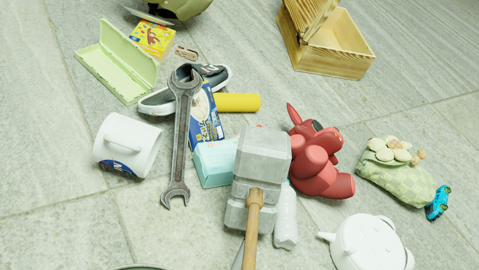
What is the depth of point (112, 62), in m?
0.696
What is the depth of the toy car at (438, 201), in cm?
77.8
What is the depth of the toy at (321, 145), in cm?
71.7
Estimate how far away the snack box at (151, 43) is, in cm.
84.1
